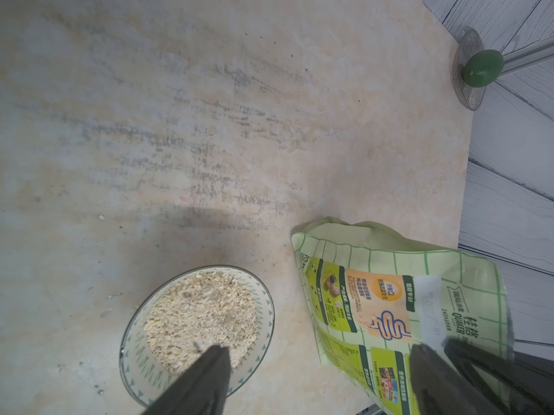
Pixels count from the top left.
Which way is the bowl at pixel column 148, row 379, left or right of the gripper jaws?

That's left.

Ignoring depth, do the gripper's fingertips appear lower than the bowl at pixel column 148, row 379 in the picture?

No.

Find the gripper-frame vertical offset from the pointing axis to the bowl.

Shift 3.8 in down to line up.

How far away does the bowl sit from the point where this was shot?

Approximately 7.1 in.

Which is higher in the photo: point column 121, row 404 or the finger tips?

In the photo, the finger tips appear higher than point column 121, row 404.

